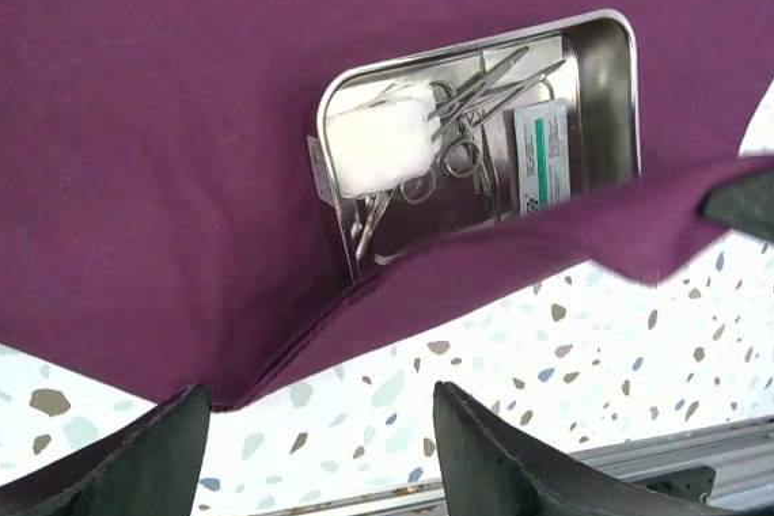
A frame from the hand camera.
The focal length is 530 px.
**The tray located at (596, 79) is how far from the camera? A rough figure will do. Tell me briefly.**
16 inches.

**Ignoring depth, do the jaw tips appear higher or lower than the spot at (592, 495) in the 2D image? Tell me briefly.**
The jaw tips are higher in the 2D image.

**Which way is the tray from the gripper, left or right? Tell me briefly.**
Should be right.

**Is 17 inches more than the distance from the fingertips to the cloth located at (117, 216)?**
Yes.

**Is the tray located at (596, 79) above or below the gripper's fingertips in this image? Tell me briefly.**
The tray located at (596, 79) appears above the gripper's fingertips in the image.

